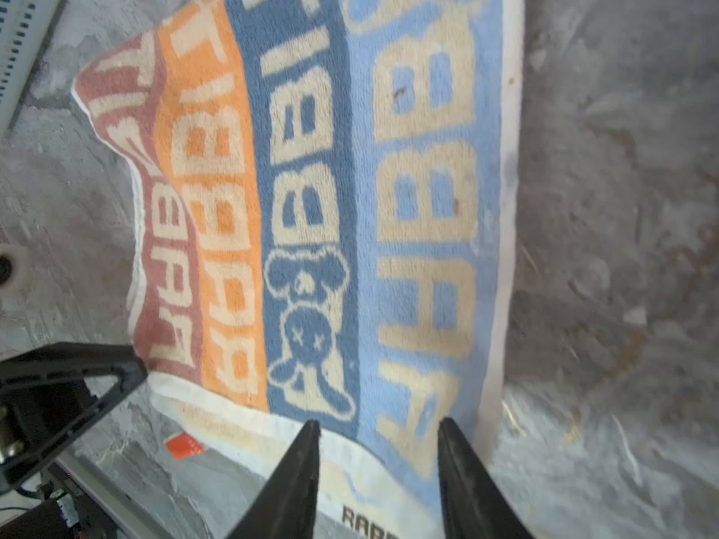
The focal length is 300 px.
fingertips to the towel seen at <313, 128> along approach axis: 3.3 inches.
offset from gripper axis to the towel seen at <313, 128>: Left 1.1 inches, up 3.1 inches.
